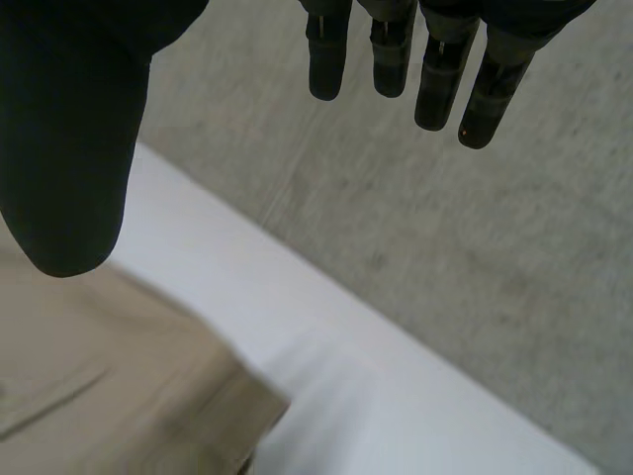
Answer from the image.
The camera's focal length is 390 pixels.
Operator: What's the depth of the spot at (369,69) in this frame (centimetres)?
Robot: 60.1 cm.
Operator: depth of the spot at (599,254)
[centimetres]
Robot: 50.9 cm.
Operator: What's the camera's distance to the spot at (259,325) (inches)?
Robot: 17.2 in.
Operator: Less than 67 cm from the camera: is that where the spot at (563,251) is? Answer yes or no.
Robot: Yes.
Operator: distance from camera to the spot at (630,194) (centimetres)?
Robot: 48.9 cm.
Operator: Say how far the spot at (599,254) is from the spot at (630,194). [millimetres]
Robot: 84 mm.
